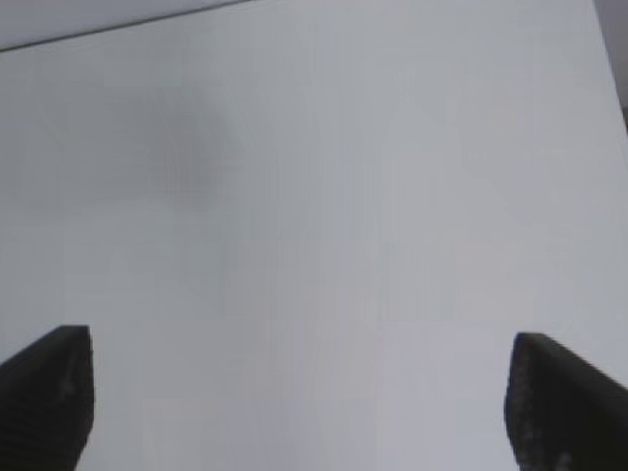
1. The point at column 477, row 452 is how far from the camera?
33.6 centimeters.
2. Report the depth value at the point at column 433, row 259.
33.7 centimeters.
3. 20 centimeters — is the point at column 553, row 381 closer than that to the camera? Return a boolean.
True
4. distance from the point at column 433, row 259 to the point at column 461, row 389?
7.0 centimeters.
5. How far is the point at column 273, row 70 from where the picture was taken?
33.8 centimeters.
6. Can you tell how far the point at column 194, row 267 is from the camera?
33.5 centimeters.
